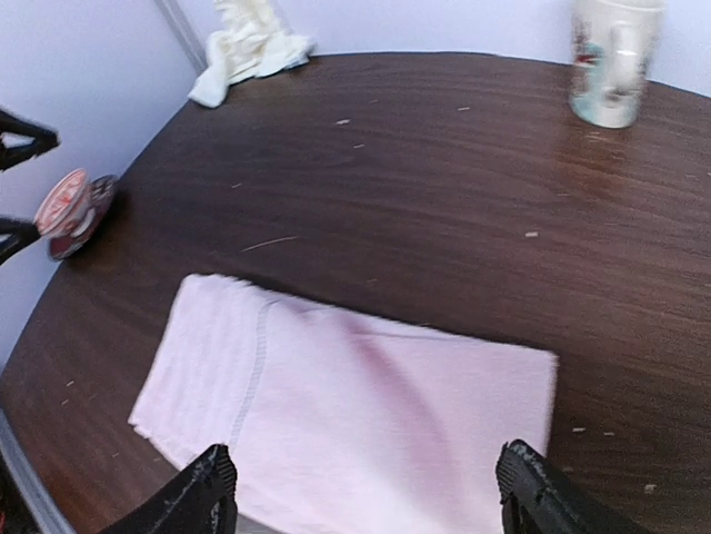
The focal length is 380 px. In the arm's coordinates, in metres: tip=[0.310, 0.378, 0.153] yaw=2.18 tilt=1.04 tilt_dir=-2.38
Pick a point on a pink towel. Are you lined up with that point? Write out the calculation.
Pink towel: pixel (361, 423)
Where the gripper would land if it went straight down: (422, 480)
Error right in the image ≈ -0.036 m
Error up in the image ≈ 0.039 m
Image right, in the arm's axes = (cos(yaw), sin(yaw)) = (cos(2.18), sin(2.18)) = (-0.572, 0.820)
Image up, in the arm's axes = (-sin(yaw), cos(yaw)) = (-0.820, -0.572)
Move = error right × image right + error up × image up = -0.036 × (-0.572, 0.820) + 0.039 × (-0.820, -0.572) = (-0.011, -0.052) m
New position = tip + move = (0.310, 0.378) + (-0.011, -0.052) = (0.299, 0.326) m
Distance to move = √((-0.011)² + (-0.052)²) = 0.053 m
Lined up (within 0.02 m)? 0.053 ≥ 0.02, so no
